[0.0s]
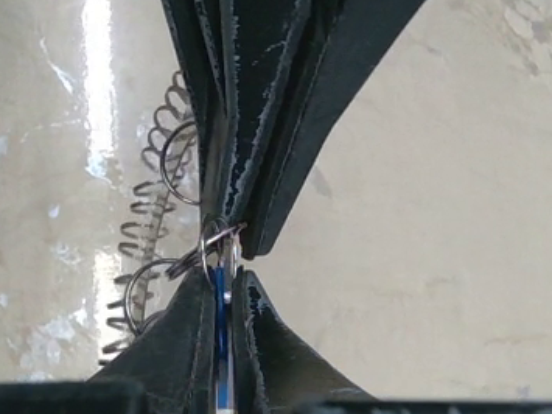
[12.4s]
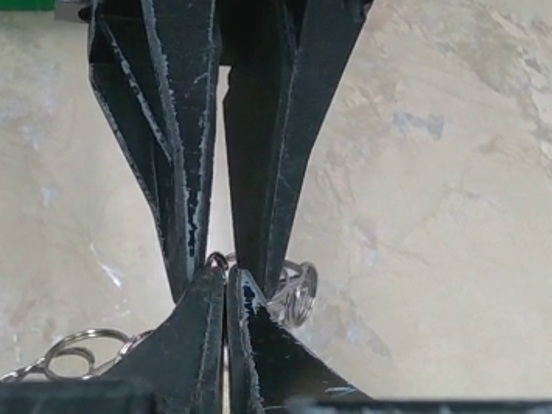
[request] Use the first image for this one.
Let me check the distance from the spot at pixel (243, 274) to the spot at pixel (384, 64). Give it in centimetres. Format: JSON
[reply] {"estimate_cm": 47.9}
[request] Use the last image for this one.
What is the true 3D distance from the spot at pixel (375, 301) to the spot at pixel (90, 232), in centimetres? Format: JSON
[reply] {"estimate_cm": 25.0}
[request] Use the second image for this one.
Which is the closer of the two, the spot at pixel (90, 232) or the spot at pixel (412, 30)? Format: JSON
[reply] {"estimate": "spot at pixel (90, 232)"}
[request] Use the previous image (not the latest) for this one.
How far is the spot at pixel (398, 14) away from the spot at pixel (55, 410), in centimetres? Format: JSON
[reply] {"estimate_cm": 9.7}
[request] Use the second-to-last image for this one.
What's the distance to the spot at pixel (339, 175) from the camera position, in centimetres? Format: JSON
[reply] {"estimate_cm": 53.8}
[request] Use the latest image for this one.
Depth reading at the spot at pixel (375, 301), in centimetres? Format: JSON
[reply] {"estimate_cm": 53.6}
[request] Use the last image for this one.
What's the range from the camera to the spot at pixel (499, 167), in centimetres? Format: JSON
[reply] {"estimate_cm": 63.5}
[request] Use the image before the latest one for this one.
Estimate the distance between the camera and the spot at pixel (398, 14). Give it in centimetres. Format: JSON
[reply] {"estimate_cm": 11.2}
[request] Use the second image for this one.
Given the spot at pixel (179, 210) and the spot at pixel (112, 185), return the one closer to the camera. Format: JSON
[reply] {"estimate": "spot at pixel (179, 210)"}
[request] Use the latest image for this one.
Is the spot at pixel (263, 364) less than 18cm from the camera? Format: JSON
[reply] {"estimate": true}
